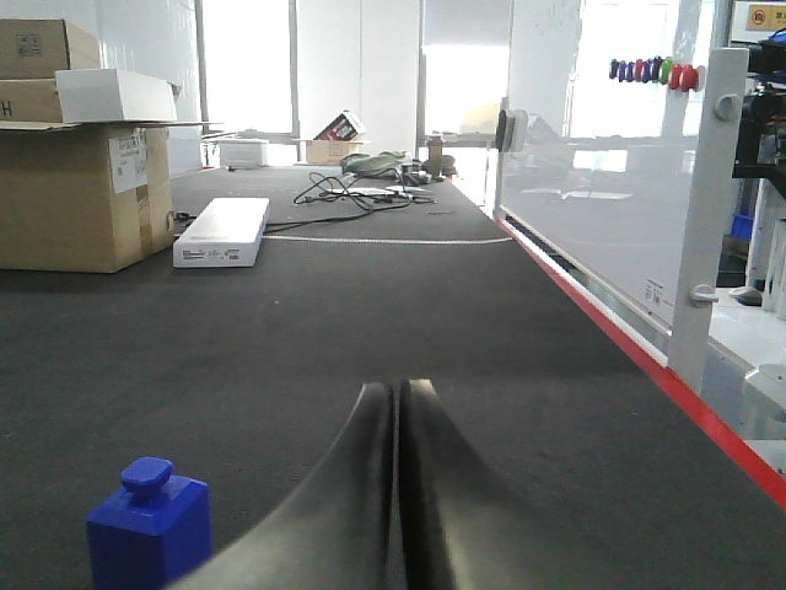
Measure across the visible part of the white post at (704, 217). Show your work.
Actual size ≈ 4.5 cm
Edge pixels: (687, 215), (730, 222)
Size in pixels = √((730 − 687)² + (222 − 215)²) = 44 px
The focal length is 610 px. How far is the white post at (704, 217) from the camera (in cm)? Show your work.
Distance from the camera = focal length × actual size / size in pixels = 610 × 4.5 / 44 = 62.4 cm
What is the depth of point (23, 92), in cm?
97.7
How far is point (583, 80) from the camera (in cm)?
104.3
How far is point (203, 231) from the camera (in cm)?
116.2
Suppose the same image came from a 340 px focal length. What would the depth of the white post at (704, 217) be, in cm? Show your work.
Distance from the camera = focal length × actual size / size in pixels = 340 × 4.5 / 44 = 34.8 cm
